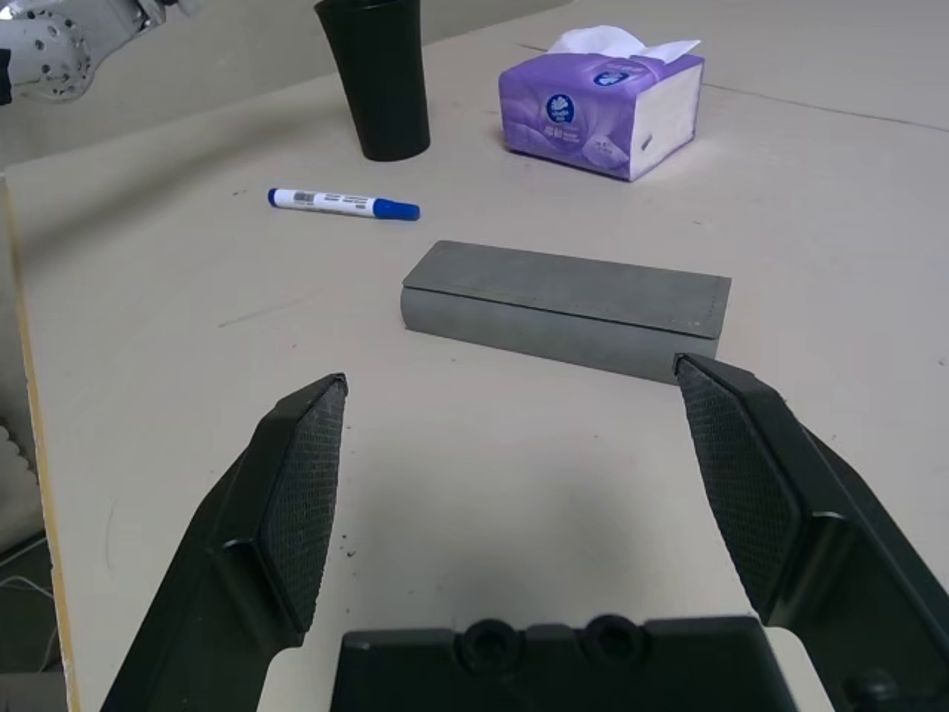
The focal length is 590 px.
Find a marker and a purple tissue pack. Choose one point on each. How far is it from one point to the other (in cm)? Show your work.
Marker: at (380, 208), depth ≈ 40.8 cm
Purple tissue pack: at (604, 114), depth ≈ 39.3 cm
Gap in the image plane ≈ 16.5 cm
Depth gap = 40.8 - 39.3 = 1.5 cm
Distance = √(gap in the image plane² + depth gap²) = √(16.5² + 1.5²) = 16.6 cm
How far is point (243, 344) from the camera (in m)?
0.322
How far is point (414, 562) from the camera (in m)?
0.210
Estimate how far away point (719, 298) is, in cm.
25.7
